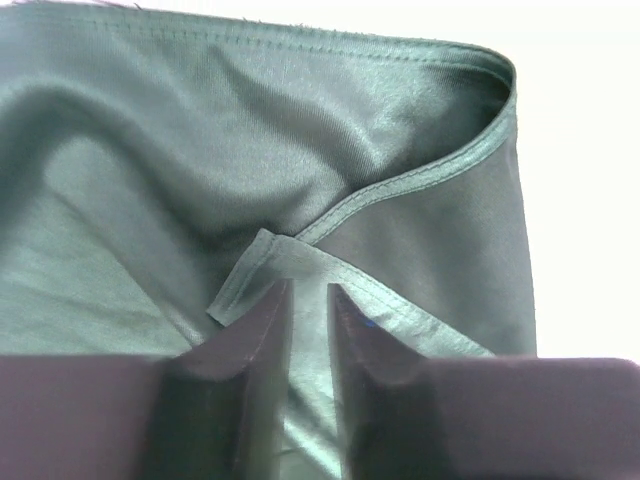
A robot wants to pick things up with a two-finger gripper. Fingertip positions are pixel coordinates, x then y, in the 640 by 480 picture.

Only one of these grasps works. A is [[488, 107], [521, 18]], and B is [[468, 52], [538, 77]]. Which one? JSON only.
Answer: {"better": "A", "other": "slips"}

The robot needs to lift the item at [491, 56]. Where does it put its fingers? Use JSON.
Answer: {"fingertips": [[471, 96], [518, 24]]}

